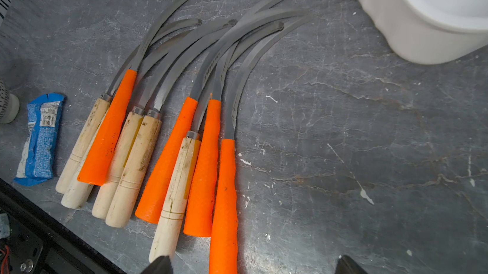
- Gripper yanks the orange handle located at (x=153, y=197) sideways, camera view: which way does it go, right or left?
= right
- If a wipe transition reveals the image starting from the right edge, is the gripper revealed before or after the orange handle?
= before
